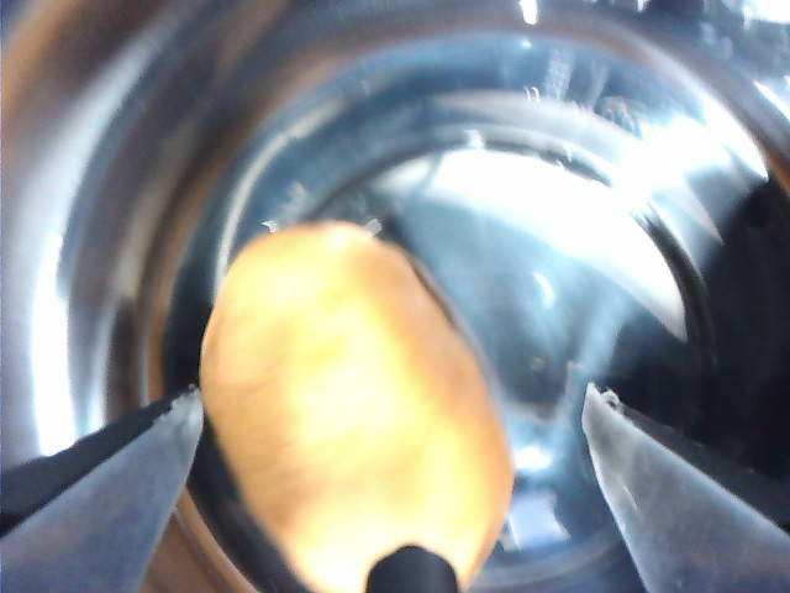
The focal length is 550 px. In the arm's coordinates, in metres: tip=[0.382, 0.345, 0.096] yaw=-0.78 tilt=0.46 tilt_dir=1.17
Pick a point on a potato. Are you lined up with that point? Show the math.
Potato: at (352, 409)
Where the gripper would land: (404, 402)
Offset right in the picture: about -0.004 m
Offset up in the picture: about 0.004 m
Picture right, in the arm's axes = (cos(yaw), sin(yaw)) = (cos(-0.78), sin(-0.78)) = (0.711, -0.703)
Picture up, in the arm's axes = (-sin(yaw), cos(yaw)) = (0.703, 0.711)
Move = offset right * picture right + offset up * picture up = -0.004 * (0.711, -0.703) + 0.004 * (0.703, 0.711) = (0.000, 0.006) m
Target = tip + move = (0.382, 0.345) + (0.000, 0.006) = (0.382, 0.351) m
Distance to move = sqrt(0.000^2 + 0.006^2) = 0.006 m
Lined up (within 0.02 m)? 0.006 < 0.02, so yes
